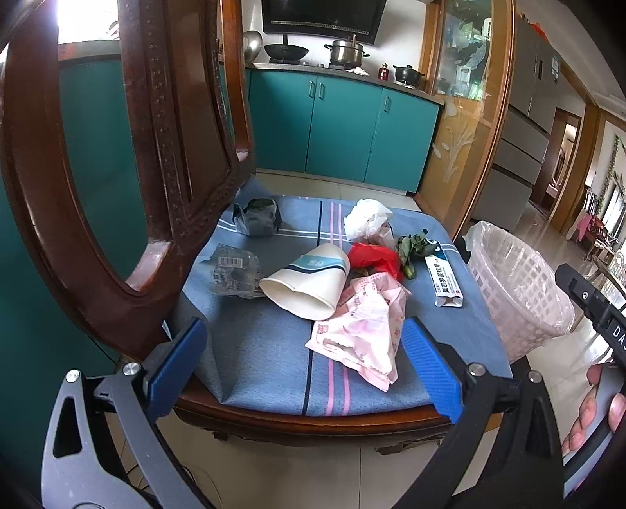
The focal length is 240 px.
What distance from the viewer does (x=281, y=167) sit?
1589 millimetres

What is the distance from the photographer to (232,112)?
0.354 meters

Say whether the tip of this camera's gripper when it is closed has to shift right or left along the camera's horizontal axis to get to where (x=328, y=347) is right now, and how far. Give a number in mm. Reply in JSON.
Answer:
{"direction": "right", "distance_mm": 21}

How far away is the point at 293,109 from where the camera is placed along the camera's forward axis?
133.2cm

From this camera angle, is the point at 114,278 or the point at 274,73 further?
the point at 274,73

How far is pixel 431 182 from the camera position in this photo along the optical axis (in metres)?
1.424

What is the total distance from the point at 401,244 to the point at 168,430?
2.196 ft

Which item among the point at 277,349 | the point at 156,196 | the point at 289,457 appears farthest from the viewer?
the point at 289,457

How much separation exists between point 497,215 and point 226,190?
2.030 meters

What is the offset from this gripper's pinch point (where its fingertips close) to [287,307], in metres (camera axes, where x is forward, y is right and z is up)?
(0.116, -0.016, -0.023)

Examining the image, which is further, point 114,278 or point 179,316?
point 179,316

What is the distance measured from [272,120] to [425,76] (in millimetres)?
1313

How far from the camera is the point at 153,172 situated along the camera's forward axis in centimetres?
16.2

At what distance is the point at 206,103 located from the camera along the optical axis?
0.765 ft

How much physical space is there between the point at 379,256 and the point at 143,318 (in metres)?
0.271

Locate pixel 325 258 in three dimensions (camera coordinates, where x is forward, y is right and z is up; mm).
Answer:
(266, 25, -7)

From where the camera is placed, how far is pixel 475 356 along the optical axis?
0.214m

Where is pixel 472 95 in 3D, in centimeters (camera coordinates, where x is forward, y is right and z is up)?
(89.7, 97.6, 90.0)

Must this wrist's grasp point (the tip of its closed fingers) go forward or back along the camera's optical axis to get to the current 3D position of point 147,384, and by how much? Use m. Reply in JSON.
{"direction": "back", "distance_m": 0.073}

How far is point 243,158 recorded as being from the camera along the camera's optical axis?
37.8 cm

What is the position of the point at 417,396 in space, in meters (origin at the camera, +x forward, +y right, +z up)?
(0.177, 0.107, -0.135)

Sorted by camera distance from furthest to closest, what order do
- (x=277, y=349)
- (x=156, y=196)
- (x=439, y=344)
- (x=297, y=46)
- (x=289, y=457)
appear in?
1. (x=297, y=46)
2. (x=289, y=457)
3. (x=277, y=349)
4. (x=156, y=196)
5. (x=439, y=344)

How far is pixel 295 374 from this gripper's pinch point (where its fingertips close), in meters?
0.105

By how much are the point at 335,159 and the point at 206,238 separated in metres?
1.458

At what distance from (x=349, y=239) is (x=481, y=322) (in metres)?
0.239

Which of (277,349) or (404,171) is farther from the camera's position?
(404,171)

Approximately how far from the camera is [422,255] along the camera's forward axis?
328mm
